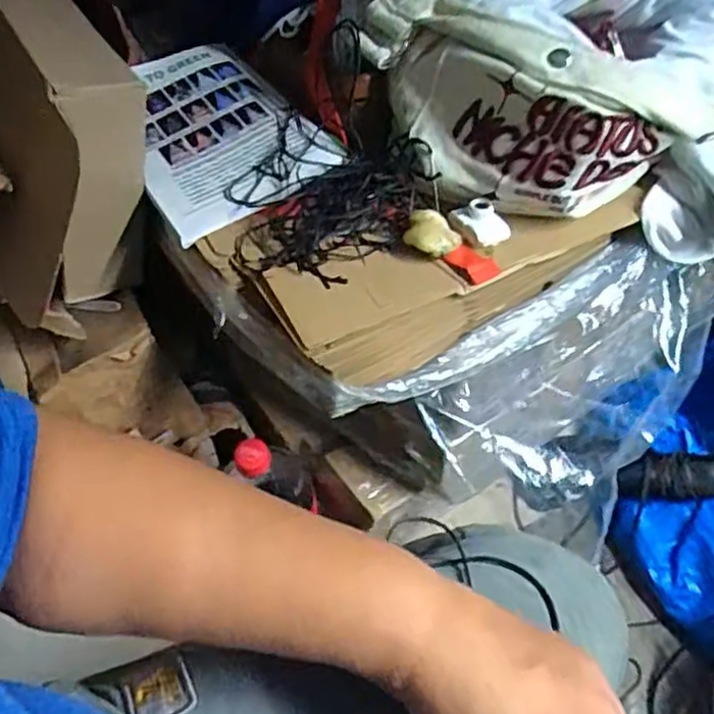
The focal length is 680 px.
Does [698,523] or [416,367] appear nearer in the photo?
[416,367]

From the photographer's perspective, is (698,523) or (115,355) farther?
(698,523)

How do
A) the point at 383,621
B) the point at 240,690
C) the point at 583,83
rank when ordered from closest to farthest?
the point at 383,621 < the point at 240,690 < the point at 583,83

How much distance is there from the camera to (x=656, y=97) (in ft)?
1.494

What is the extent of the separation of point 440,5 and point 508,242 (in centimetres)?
18.6

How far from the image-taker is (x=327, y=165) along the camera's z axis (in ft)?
1.794

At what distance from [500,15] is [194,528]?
0.409 metres

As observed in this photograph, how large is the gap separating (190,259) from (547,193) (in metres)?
0.280

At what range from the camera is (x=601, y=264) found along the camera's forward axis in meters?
0.549

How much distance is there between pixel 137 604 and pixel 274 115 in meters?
0.443

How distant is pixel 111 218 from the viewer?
58.0 centimetres

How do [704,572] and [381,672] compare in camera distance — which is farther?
[704,572]

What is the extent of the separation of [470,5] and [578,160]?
0.462ft

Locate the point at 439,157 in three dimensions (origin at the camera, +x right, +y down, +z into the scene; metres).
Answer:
(0.065, -0.157, 0.524)

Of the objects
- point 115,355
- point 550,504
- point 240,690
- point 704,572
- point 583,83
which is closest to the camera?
point 240,690

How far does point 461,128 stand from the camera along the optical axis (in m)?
0.509

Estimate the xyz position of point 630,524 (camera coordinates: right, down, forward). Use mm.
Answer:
(314, 191, 816)

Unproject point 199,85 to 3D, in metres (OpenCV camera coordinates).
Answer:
(-0.152, -0.263, 0.629)

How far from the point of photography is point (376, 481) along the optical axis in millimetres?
690

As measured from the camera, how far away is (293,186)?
0.538 metres

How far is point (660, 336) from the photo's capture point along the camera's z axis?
1.880 ft

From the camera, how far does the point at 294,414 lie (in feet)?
2.333

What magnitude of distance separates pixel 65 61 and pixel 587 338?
0.507m
